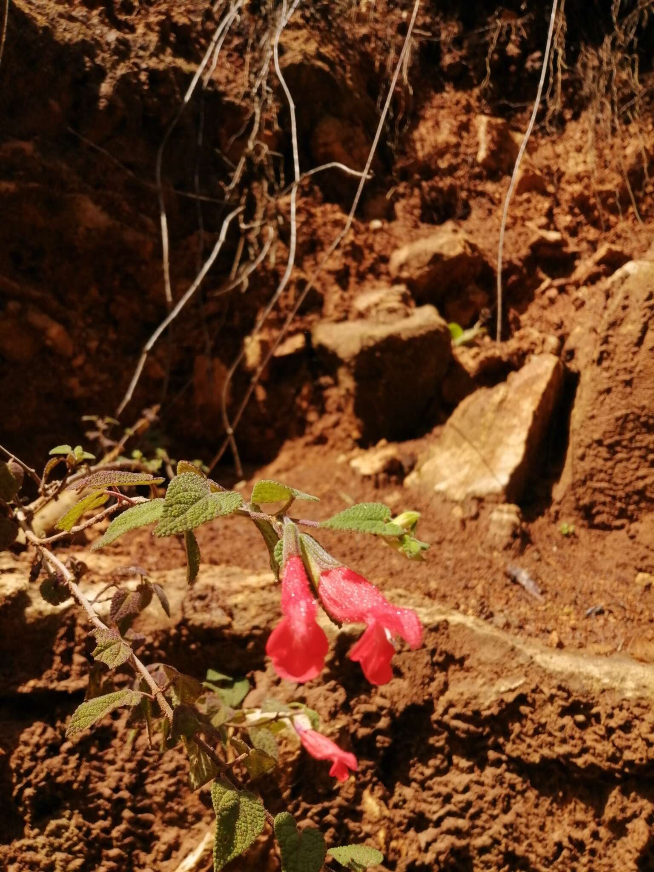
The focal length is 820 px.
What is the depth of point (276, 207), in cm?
38.5
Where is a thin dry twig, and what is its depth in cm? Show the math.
Pixel: (177, 307)
Edge pixels: (116, 413), (242, 206)
Apparent span = √((242 - 116)² + (413 - 206)²) = 242 px
True span ≈ 10.1 cm
Distance from the camera = focal length × true span / apparent span = 820 × 10.1 / 242 = 34.2 cm
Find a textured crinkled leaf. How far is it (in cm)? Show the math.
Pixel: (114, 480)
Edge pixels: (66, 487), (164, 479)
Apparent span = √((164 - 66)² + (487 - 479)²) = 98 px
True span ≈ 2.1 cm
Distance from the camera = focal length × true span / apparent span = 820 × 2.1 / 98 = 17.6 cm
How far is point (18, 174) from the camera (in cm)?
31.1
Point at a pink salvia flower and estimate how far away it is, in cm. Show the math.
Pixel: (297, 628)
Edge pixels: (295, 555), (298, 681)
Apparent span = √((298 - 295)² + (681 - 555)²) = 126 px
True span ≈ 2.3 cm
Distance from the camera = focal length × true span / apparent span = 820 × 2.3 / 126 = 15.0 cm
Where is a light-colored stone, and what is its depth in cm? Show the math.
Pixel: (495, 436)
Edge pixels: (441, 492), (560, 362)
Apparent span = √((560 - 441)² + (492 - 362)²) = 176 px
True span ≈ 6.8 cm
Distance from the camera = focal length × true span / apparent span = 820 × 6.8 / 176 = 31.7 cm
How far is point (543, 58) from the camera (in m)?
0.42
